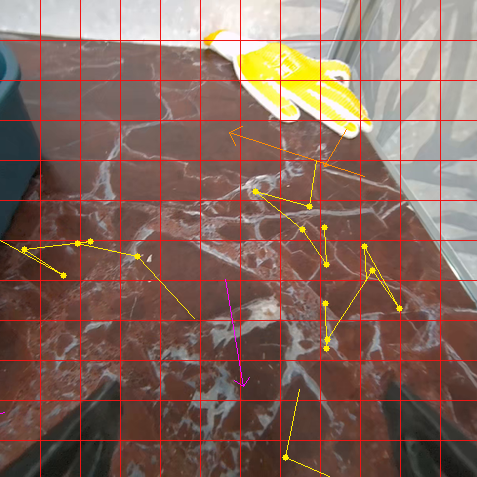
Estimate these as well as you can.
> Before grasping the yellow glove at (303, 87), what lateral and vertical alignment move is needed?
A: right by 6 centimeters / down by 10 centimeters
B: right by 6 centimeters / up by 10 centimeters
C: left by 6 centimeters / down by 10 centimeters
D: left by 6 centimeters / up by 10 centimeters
B: right by 6 centimeters / up by 10 centimeters
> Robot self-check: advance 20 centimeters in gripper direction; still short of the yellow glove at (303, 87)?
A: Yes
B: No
A: Yes
